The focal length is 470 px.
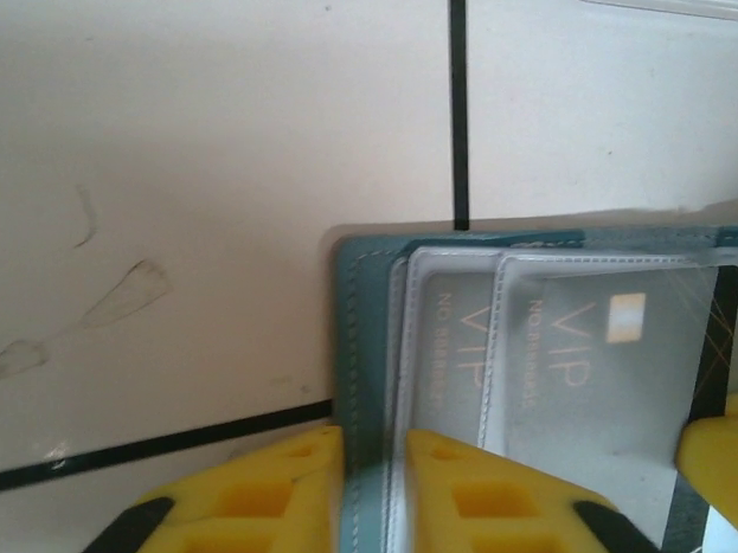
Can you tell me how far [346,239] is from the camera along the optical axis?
0.299 ft

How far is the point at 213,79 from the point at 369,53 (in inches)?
1.11

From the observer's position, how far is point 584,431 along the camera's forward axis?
109 millimetres

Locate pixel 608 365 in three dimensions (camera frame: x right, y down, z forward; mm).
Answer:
(55, 20, 107)

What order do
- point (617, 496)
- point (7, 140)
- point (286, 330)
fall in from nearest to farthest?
point (7, 140) → point (286, 330) → point (617, 496)

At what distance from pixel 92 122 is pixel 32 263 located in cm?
2.5

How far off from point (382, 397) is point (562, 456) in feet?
0.158

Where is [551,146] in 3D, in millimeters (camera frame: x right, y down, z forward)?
(40, -29, 103)

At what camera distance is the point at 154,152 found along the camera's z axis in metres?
0.077

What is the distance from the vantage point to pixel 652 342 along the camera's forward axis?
0.110 meters

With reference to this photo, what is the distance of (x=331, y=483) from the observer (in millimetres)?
74

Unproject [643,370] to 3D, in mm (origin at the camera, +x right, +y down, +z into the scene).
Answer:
(65, 22, 110)

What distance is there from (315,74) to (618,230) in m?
0.079

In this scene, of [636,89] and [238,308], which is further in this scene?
[636,89]

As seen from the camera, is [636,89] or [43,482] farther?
[636,89]

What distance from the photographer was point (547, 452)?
0.354 ft

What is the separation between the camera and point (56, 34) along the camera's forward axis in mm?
69

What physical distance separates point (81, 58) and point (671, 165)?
0.127m

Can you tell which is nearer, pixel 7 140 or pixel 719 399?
pixel 7 140

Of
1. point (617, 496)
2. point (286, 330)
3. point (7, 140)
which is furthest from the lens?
point (617, 496)

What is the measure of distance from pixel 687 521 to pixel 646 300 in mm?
66

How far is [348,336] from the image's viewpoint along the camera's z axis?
92mm

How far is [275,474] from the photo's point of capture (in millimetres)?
70
